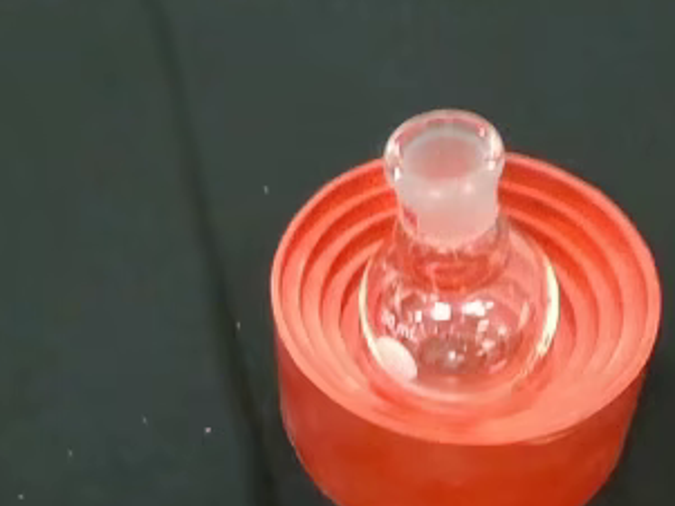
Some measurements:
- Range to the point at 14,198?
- 0.429 m
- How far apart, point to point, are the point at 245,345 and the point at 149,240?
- 0.051 m
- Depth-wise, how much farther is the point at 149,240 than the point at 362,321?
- 0.072 m
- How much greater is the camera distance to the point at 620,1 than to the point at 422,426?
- 0.169 m
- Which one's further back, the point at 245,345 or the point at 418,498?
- The point at 245,345
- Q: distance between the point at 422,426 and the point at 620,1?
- 0.226 m
